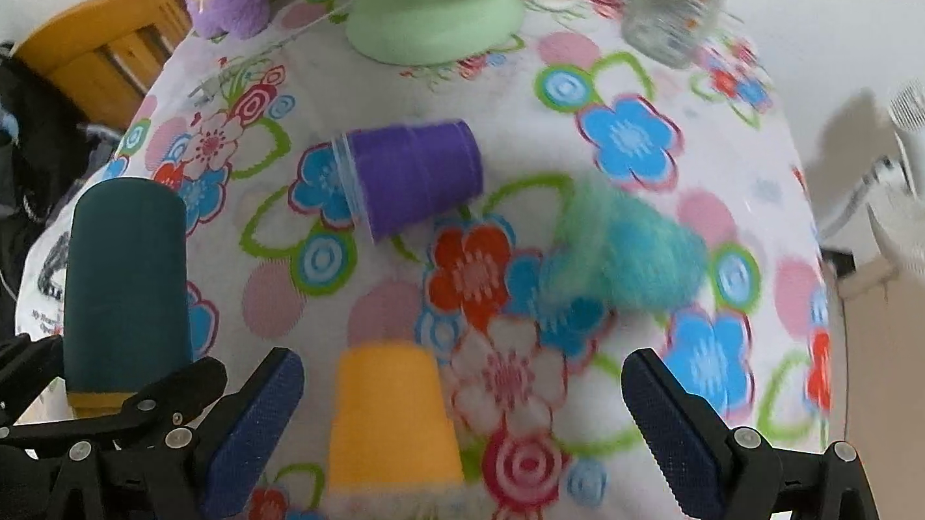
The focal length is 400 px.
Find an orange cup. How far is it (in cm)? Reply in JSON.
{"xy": [391, 420], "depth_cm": 16.5}
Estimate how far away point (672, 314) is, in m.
0.23
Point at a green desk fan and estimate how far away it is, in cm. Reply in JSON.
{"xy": [427, 10], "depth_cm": 32.5}
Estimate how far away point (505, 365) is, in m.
0.23
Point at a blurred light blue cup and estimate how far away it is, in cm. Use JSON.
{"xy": [628, 258], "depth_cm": 18.3}
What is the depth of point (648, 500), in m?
0.18
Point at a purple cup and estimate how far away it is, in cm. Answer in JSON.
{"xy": [414, 176], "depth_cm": 21.8}
